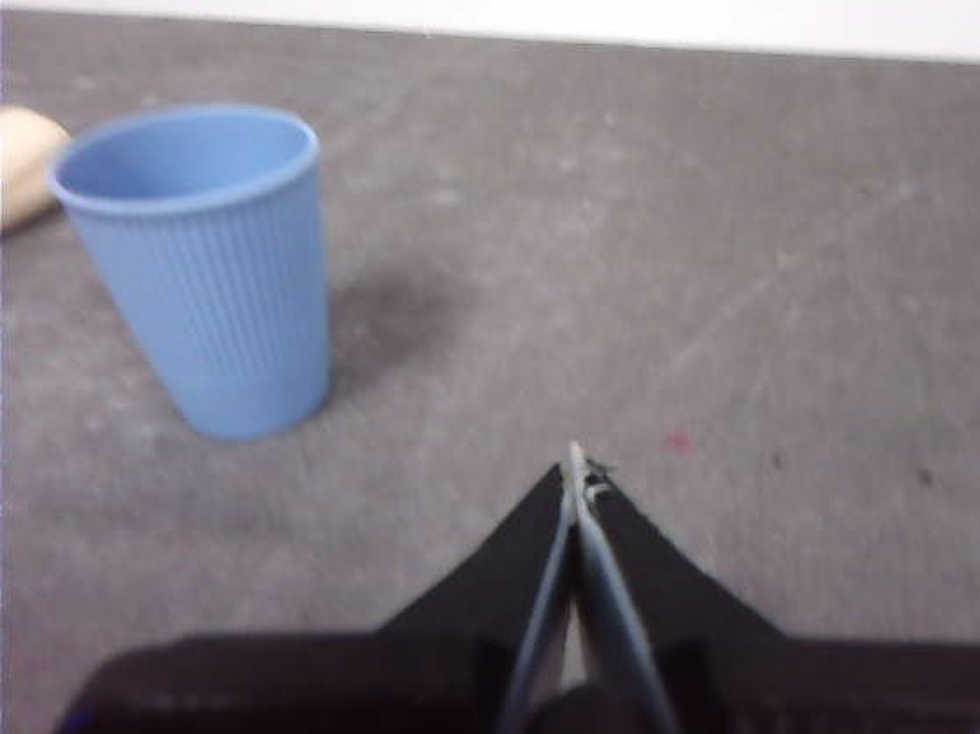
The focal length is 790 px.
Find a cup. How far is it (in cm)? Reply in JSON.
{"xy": [223, 285], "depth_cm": 25.4}
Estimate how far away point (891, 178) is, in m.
0.489
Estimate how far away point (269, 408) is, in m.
0.298
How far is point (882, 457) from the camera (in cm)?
29.8
